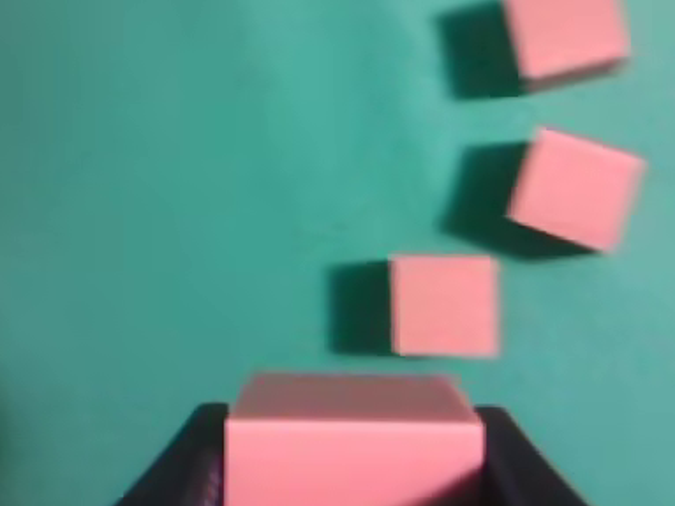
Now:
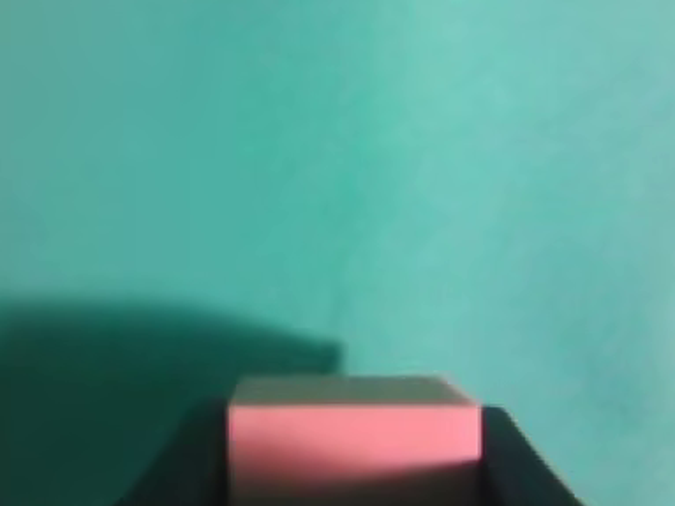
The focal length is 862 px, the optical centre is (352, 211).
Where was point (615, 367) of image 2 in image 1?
[395, 10]
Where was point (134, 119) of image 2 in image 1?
out of view
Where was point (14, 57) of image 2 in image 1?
out of view
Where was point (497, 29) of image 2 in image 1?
out of view
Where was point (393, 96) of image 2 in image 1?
out of view
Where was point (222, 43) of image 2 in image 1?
out of view
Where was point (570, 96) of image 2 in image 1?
out of view
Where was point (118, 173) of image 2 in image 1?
out of view
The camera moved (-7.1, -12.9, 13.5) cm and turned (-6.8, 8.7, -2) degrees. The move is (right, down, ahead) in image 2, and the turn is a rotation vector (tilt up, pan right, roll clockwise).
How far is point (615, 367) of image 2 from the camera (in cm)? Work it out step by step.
In image 1: (395, 10)
Lens distortion: small
Without the rotation = (395, 10) rotated by (6.8, -8.7, 2) degrees = (272, -103)
Shift in y = -103 - 367 = -470 px
Pixels from centre = -103 - 211 = -314 px
Depth = (focal length * move down - pixels from centre * move ahead) / shift = (862 * (-12.9) - (-314) * 13.5) / (-470) = (-11119.8 - (-4239)) / (-470) = -6880.8 / (-470) = 14.6 cm
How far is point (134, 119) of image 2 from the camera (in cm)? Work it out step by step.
In image 1: out of view, so can't triangulate
Depth: about 14.6 cm
